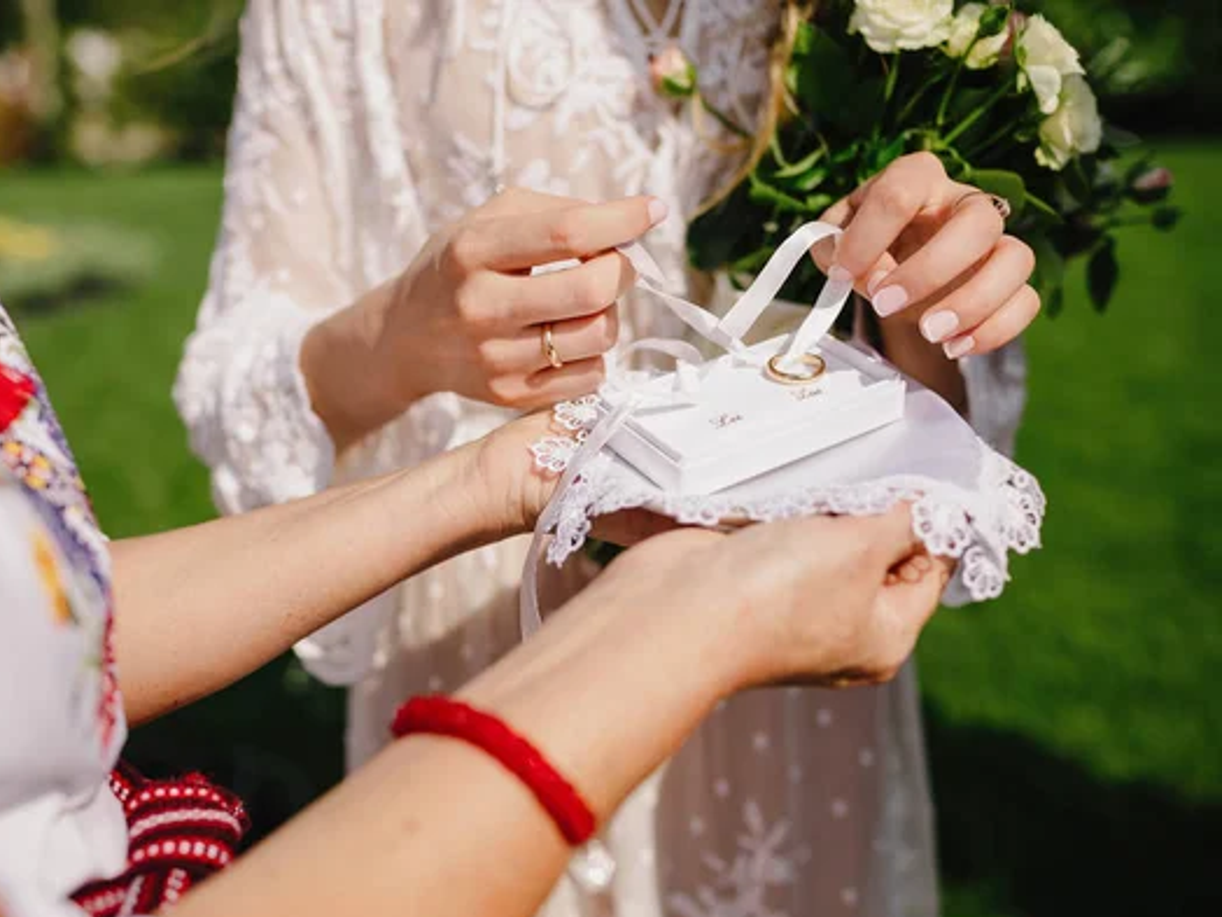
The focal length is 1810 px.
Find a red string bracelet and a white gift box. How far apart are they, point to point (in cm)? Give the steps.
Red string bracelet: pixel (504, 754), depth ≈ 53.0 cm
White gift box: pixel (754, 416), depth ≈ 65.3 cm
Difference in the image plane ≈ 13.6 cm
Depth difference = 65.3 − 53.0 = 12.3 cm
Total distance = √(difference in the image plane² + depth difference²) = √(13.6² + 12.3²) = 18.3 cm
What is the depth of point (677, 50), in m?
0.768
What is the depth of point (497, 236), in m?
0.698
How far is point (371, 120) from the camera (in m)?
0.793
